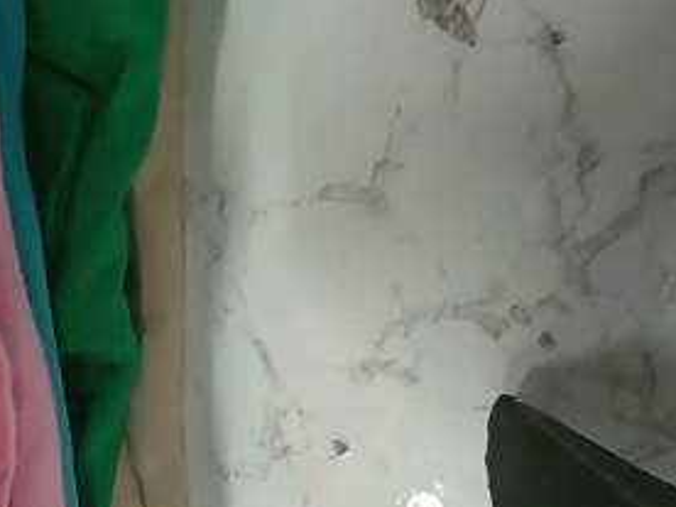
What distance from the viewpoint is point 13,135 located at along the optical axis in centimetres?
16.5

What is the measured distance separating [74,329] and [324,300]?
0.056 metres

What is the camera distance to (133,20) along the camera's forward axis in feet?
0.518

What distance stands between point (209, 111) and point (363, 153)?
0.038 meters

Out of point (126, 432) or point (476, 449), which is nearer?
point (476, 449)

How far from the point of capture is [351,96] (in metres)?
0.155

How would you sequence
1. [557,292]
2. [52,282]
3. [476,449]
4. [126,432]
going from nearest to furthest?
[557,292], [476,449], [52,282], [126,432]

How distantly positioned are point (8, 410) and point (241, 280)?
0.053m

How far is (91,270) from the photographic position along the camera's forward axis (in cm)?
18.6

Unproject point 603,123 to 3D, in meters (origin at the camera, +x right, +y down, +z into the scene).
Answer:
(0.033, -0.016, 0.128)

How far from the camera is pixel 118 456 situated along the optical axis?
24.5cm

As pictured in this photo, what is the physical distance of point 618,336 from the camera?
0.139 metres

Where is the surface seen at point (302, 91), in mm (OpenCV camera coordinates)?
(-6, -27, 162)

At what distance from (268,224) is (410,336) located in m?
0.035

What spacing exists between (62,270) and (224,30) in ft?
0.188

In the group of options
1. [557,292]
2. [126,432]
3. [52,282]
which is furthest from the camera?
[126,432]

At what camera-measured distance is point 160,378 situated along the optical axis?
223 mm

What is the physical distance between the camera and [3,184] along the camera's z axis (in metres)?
0.165

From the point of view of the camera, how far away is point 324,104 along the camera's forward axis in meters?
0.160

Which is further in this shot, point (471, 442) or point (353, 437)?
point (353, 437)

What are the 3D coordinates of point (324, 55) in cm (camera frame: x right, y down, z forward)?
(-0.3, -3.1, 15.5)

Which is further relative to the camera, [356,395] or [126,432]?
[126,432]

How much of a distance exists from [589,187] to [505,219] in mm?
15
